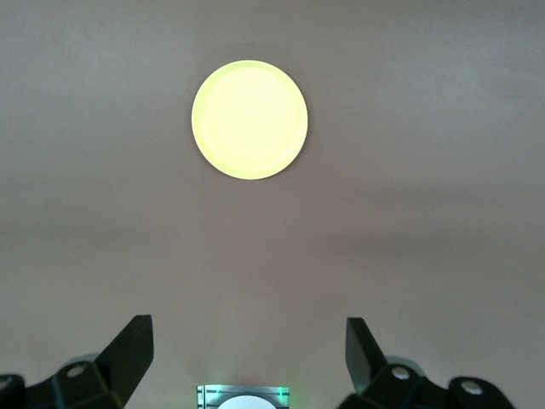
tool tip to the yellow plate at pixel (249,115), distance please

roughly 0.429 m

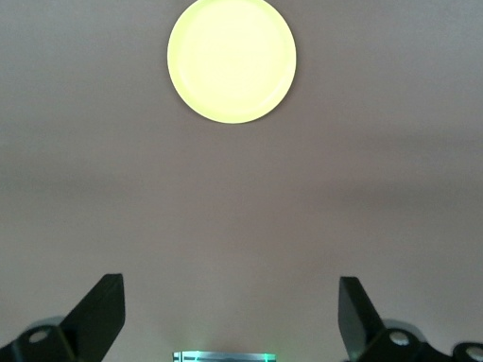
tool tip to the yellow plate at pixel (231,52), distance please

roughly 0.429 m

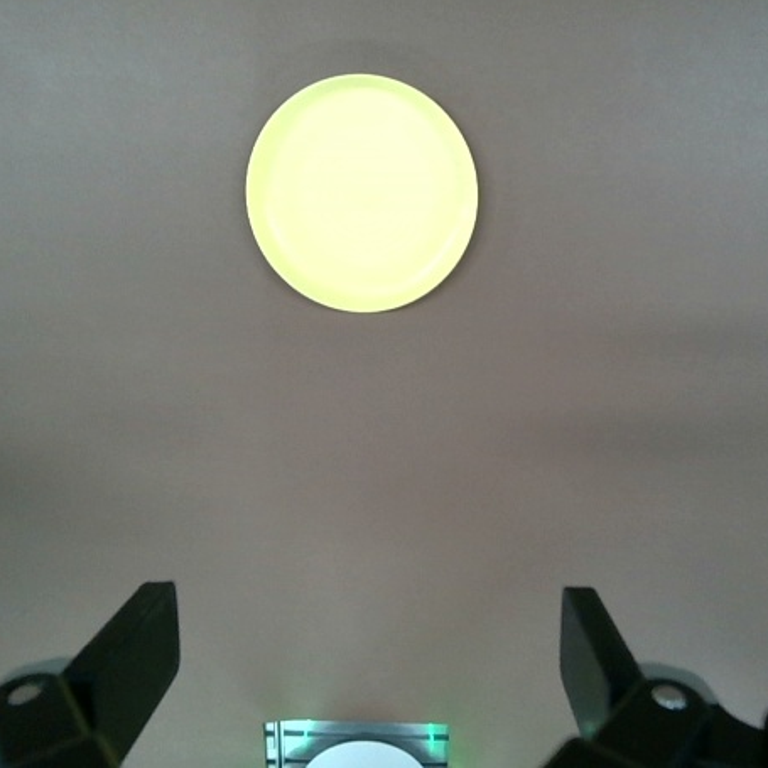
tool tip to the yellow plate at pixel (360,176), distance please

roughly 0.428 m

